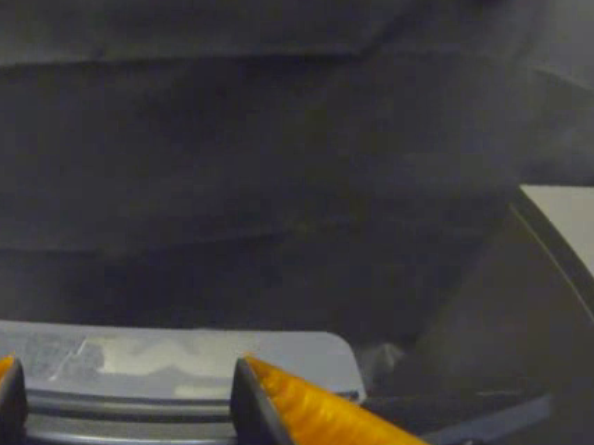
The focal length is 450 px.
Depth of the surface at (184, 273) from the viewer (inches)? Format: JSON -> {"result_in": 25.1}
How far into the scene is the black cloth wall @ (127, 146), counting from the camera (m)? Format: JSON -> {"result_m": 0.469}
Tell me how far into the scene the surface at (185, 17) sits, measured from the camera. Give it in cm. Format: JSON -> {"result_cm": 38.8}
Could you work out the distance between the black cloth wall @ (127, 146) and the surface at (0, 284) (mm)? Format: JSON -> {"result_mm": 339}
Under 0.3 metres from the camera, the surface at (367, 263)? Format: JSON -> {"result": false}
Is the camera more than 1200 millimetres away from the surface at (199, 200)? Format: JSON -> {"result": false}
